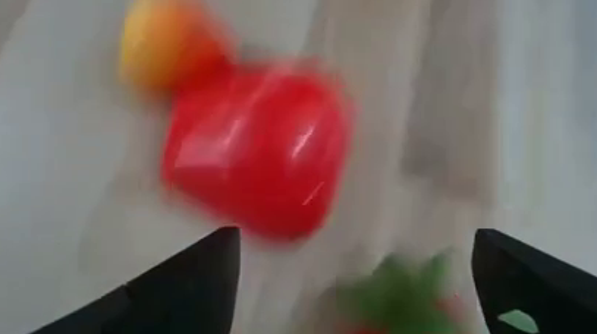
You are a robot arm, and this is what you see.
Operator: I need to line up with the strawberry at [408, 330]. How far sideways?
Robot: Right: 1.6 centimetres.
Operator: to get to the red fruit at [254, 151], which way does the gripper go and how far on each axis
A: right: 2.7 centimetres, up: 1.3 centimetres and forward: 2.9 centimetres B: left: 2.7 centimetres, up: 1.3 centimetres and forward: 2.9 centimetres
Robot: B
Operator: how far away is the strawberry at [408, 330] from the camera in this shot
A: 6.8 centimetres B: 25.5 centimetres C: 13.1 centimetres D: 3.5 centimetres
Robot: C
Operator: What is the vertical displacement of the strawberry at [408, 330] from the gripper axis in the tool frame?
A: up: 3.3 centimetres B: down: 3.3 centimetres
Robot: B
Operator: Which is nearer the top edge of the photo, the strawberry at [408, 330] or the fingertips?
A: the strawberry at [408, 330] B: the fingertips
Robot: B
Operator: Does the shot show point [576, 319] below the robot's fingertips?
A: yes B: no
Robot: A
